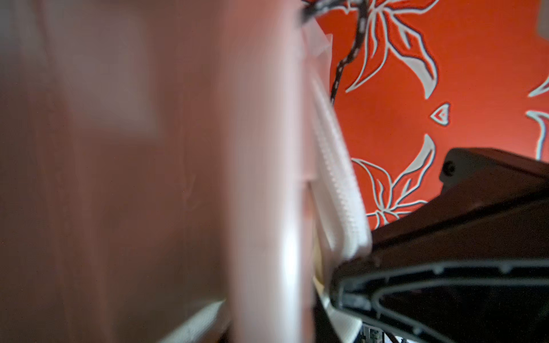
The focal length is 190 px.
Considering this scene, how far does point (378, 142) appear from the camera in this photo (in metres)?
0.478

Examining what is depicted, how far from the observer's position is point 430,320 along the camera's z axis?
6.7 cm

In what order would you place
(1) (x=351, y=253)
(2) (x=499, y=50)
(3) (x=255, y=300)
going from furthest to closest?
(2) (x=499, y=50), (1) (x=351, y=253), (3) (x=255, y=300)

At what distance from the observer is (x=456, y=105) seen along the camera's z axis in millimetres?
398

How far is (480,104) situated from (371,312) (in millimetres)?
509

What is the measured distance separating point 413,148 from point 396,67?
0.176m

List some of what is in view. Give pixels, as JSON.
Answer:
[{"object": "bag", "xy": [335, 178]}]

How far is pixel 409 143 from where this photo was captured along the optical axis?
1.481ft

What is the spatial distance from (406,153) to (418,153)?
0.024m

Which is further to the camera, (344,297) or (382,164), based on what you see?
(382,164)

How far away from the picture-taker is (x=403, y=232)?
66 millimetres

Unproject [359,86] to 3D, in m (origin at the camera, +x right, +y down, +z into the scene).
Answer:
(0.193, -0.175, 0.460)

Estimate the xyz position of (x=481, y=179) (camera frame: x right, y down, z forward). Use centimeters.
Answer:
(7.9, 0.6, 7.5)

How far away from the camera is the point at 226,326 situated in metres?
0.060

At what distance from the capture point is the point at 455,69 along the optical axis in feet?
1.255

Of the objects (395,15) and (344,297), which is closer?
(344,297)

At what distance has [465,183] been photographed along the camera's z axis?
0.247 ft

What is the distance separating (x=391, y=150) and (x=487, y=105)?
0.181 meters
